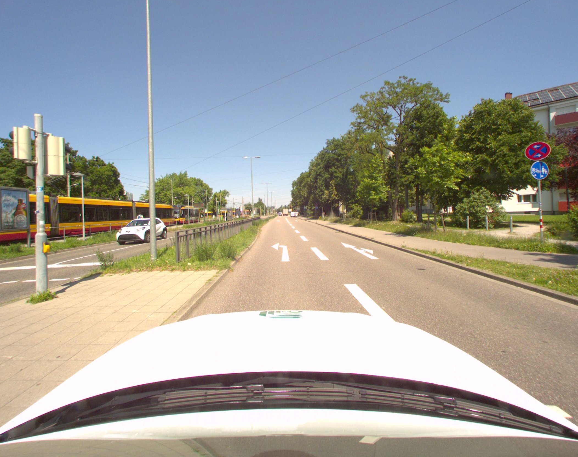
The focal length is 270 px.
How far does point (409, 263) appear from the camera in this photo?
26.4ft

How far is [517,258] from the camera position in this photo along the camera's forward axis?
7.75 metres

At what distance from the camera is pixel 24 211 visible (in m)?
11.8

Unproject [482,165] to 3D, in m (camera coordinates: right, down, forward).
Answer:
(14.04, -4.56, 19.78)

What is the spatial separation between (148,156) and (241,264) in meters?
4.16

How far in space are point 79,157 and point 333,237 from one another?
60.5 m

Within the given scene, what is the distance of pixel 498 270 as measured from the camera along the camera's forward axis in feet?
21.2

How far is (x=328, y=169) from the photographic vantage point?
170 feet

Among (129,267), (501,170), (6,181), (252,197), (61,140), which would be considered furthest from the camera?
(6,181)

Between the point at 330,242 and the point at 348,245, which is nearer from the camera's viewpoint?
the point at 348,245

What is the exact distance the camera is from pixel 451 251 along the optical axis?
27.6ft

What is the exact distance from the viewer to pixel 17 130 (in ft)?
13.8

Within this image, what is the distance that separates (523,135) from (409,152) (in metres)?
12.0

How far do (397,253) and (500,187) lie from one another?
17.0 metres

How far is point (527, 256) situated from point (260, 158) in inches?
1163

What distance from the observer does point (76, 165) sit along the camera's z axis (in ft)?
166

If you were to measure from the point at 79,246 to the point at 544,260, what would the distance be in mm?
19393

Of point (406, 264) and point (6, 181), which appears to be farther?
point (6, 181)

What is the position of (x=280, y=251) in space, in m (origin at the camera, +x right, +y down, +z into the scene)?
(-0.36, 0.89, 10.54)

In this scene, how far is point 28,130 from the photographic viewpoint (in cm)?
433

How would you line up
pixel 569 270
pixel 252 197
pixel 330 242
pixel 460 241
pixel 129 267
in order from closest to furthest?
pixel 569 270
pixel 129 267
pixel 460 241
pixel 330 242
pixel 252 197

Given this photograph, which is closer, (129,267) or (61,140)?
(61,140)

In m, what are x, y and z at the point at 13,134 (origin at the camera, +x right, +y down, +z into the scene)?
(-4.64, -1.55, 4.16)
